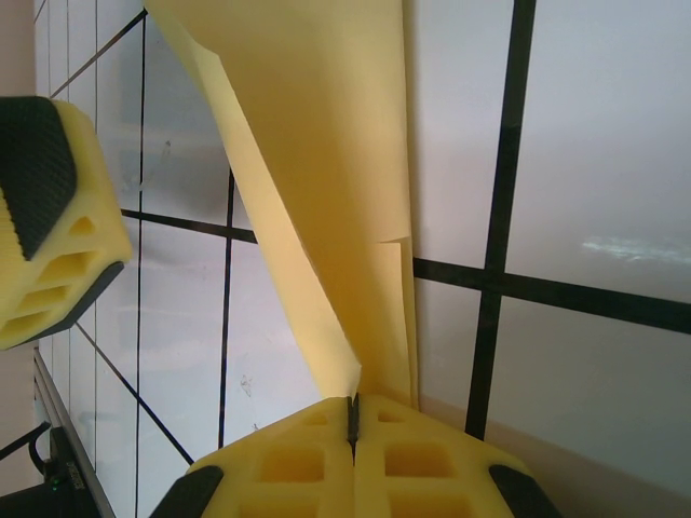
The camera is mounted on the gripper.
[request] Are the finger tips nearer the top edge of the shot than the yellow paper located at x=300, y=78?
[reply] no
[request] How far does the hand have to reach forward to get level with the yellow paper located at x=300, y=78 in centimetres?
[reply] 4.6 cm
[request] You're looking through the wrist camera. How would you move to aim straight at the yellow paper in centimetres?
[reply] left: 1.3 cm; up: 6.6 cm
